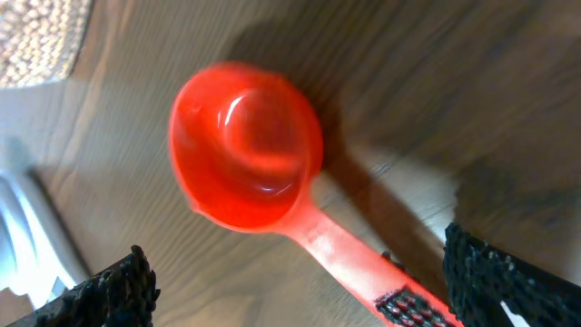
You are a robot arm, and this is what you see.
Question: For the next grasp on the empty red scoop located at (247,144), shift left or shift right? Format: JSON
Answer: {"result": "left"}

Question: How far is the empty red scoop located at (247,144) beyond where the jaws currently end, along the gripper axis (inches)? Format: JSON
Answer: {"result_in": 2.2}

